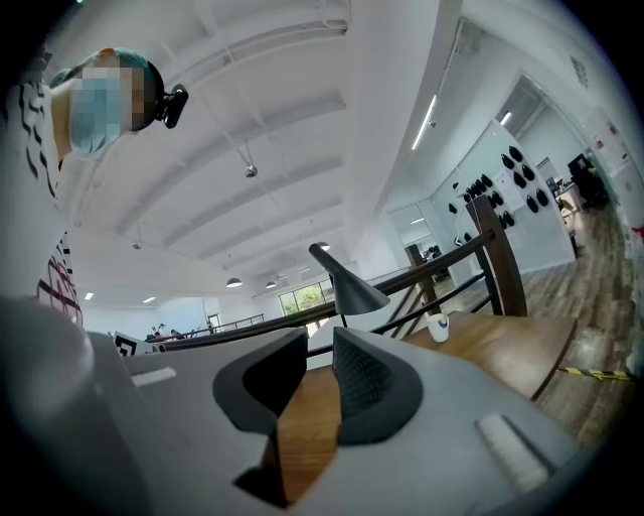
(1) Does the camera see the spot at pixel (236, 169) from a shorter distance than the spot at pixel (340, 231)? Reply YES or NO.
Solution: YES
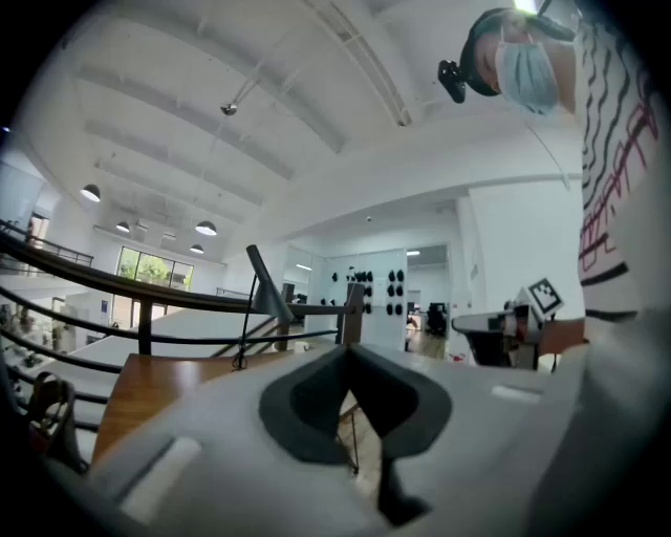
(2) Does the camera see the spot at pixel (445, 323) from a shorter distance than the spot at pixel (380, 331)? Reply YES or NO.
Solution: NO
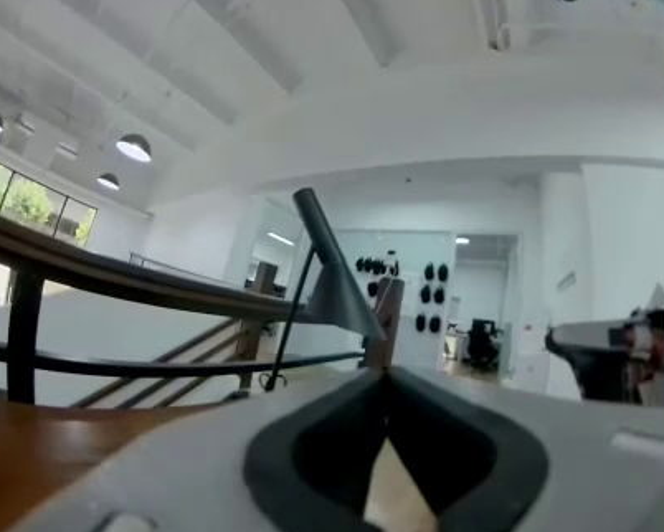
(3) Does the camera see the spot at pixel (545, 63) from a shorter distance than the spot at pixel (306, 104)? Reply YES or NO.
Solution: YES
